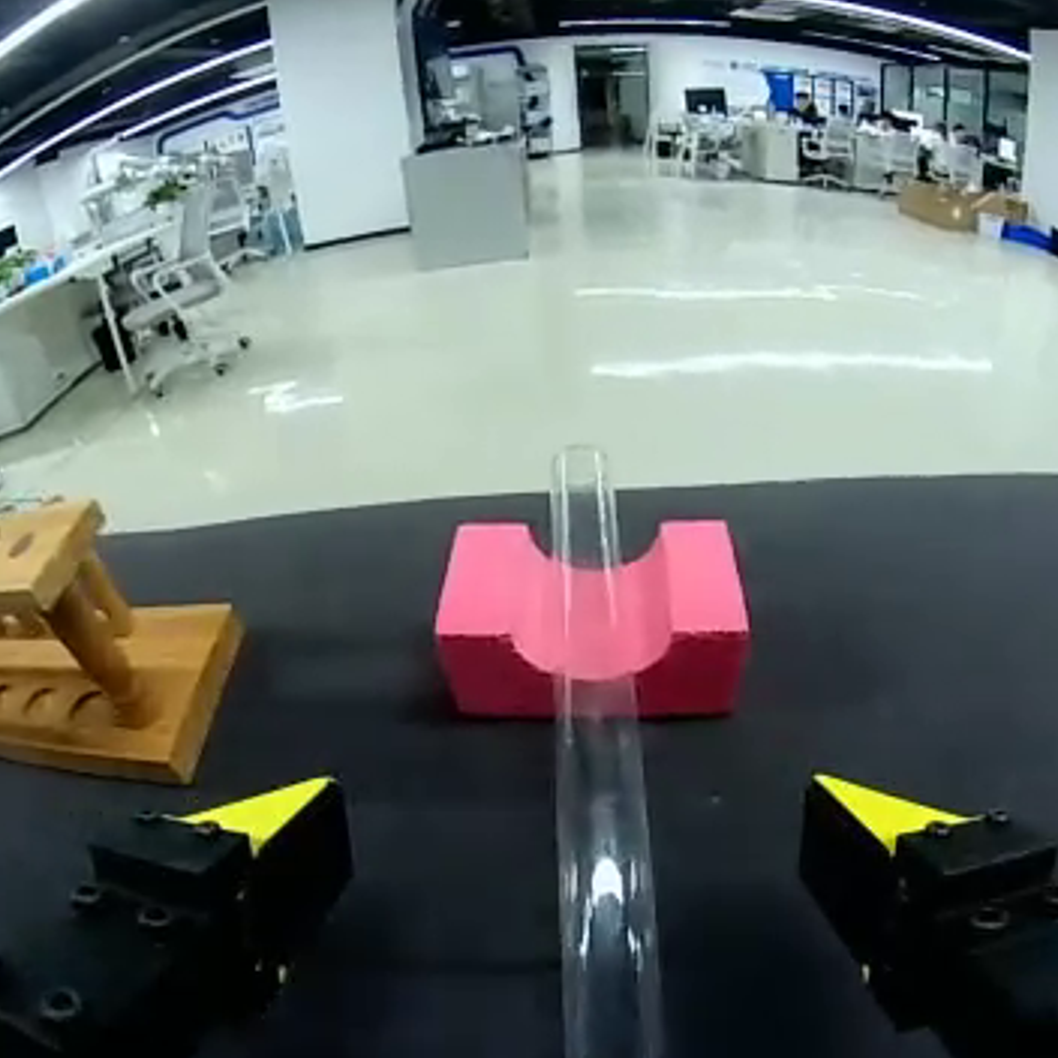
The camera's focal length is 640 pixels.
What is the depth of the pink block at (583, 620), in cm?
16.2
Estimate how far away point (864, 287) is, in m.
2.96
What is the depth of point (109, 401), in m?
2.47
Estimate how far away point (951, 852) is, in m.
0.07
